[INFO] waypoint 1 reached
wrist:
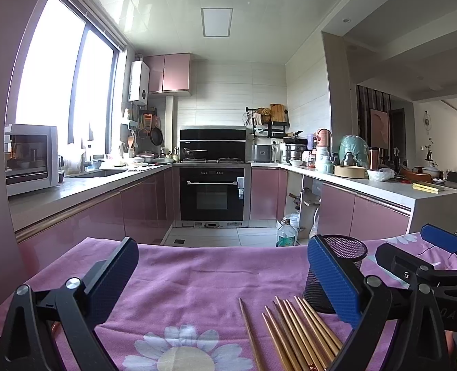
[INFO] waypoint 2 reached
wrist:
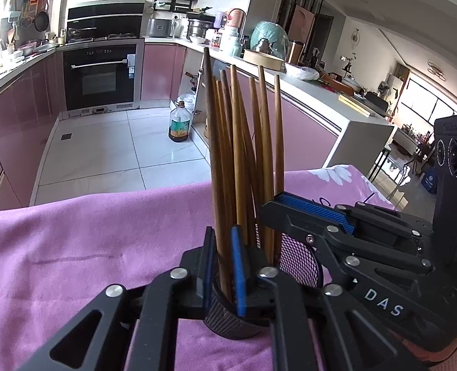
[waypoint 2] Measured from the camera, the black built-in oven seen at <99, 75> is 153.5cm away.
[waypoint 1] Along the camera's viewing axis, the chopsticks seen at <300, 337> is 19.8cm out.
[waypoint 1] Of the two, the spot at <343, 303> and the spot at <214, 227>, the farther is the spot at <214, 227>.
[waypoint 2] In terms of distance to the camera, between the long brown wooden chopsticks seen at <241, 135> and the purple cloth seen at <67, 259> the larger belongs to the purple cloth.
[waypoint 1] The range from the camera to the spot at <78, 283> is 6.2cm.
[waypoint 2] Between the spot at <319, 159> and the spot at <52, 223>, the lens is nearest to the spot at <52, 223>.
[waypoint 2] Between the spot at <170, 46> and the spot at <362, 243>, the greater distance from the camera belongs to the spot at <170, 46>.
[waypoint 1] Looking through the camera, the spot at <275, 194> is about 244.6cm away.
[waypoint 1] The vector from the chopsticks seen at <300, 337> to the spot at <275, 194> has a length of 229.8cm.
